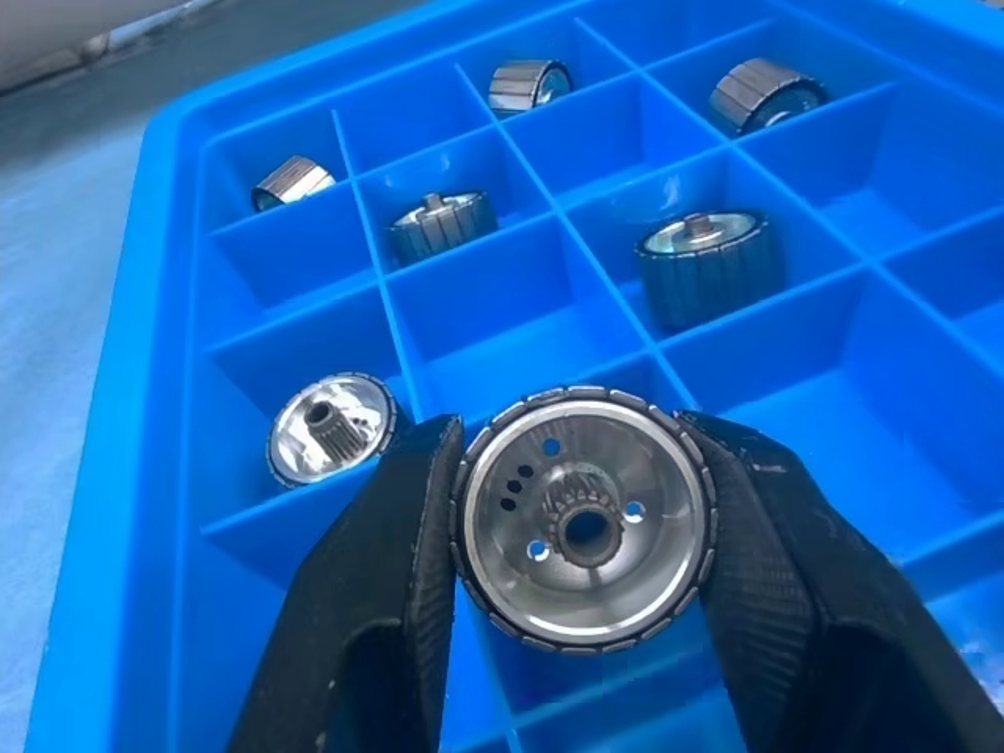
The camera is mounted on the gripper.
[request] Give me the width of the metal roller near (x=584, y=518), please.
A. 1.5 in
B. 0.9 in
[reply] A
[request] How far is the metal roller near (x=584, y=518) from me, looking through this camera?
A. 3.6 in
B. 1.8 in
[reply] A
